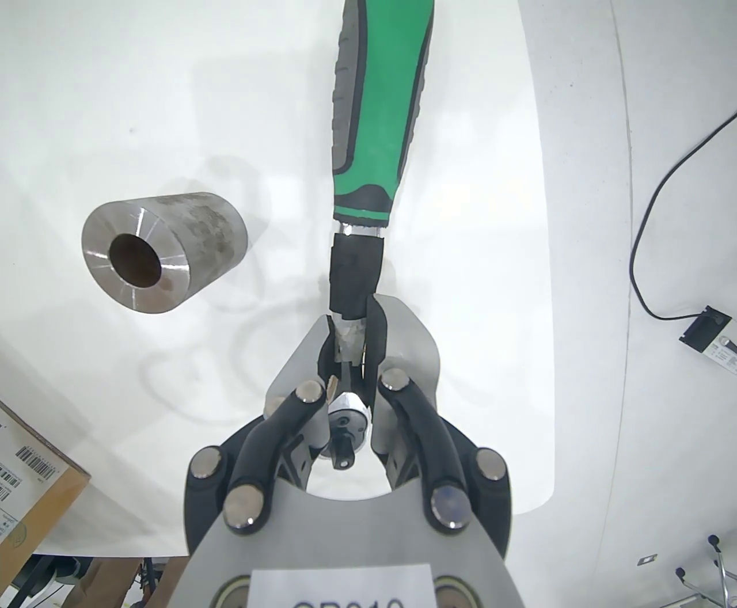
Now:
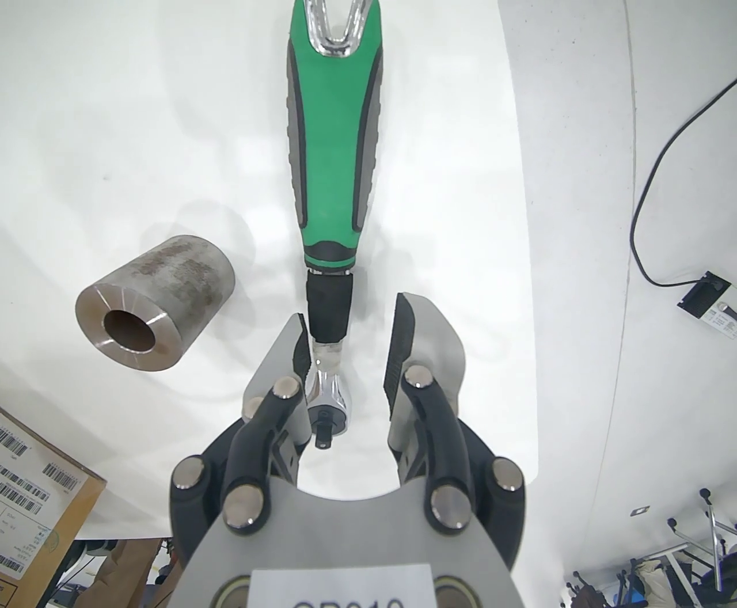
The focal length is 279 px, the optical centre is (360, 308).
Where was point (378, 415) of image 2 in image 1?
hidden
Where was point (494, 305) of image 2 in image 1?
[512, 285]
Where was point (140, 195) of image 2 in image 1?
[163, 148]
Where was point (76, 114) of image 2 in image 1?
[114, 65]
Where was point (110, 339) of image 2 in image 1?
[111, 267]
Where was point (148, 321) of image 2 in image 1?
[158, 250]
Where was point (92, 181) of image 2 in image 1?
[118, 132]
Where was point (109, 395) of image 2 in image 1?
[97, 376]
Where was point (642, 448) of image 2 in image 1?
[648, 492]
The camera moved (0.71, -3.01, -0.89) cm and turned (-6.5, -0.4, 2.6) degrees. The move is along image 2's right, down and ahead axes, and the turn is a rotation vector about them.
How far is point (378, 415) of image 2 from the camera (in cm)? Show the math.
Same point in image 1: hidden, so can't triangulate
Depth by eye ≈ 20.0 cm
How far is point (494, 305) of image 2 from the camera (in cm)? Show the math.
Same point in image 1: (512, 285)
Lens distortion: small
Without the rotation = (512, 285) rotated by (6.5, 0.4, -2.6) degrees = (515, 245)
Disparity in y = 245 − 305 = -60 px
Pixels from centre = 245 − 308 = -63 px
Depth = (focal length × move down − pixels from centre × move ahead) / disparity = (279 × (-3.01) − (-63) × (-0.89)) / (-60) = (-839.79 − 56.07) / (-60) = -895.86 / (-60) = 14.9 cm
